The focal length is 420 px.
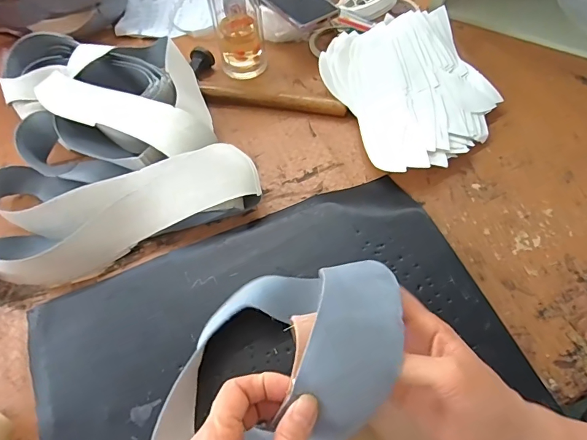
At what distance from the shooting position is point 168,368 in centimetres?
39.5

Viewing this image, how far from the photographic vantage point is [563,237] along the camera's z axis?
46.0 cm

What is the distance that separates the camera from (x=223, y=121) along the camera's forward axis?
586 mm

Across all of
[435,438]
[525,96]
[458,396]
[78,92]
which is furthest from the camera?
[525,96]

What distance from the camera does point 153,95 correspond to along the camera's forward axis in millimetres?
504

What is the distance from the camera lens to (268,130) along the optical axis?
570 millimetres

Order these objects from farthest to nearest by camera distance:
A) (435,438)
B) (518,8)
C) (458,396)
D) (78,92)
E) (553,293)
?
(518,8) > (78,92) > (553,293) > (435,438) > (458,396)

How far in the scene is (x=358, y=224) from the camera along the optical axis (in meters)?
0.46

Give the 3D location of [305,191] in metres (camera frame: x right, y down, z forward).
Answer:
(0.016, -0.035, 0.515)

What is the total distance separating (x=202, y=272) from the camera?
44.1 centimetres

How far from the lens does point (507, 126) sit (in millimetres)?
546

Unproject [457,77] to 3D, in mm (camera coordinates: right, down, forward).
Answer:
(234, -204, 570)

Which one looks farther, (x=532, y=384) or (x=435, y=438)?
(x=532, y=384)

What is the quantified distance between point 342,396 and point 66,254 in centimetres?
33.2

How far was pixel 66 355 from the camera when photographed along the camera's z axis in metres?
0.41

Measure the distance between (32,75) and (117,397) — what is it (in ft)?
1.36

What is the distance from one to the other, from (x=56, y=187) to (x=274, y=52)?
0.36 metres

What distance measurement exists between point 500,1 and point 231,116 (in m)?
0.65

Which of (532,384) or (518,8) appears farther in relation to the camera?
(518,8)

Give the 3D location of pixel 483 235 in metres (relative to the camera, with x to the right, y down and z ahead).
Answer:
(0.221, 0.018, 0.468)

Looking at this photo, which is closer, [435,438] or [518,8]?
[435,438]

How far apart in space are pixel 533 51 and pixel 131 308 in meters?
0.67
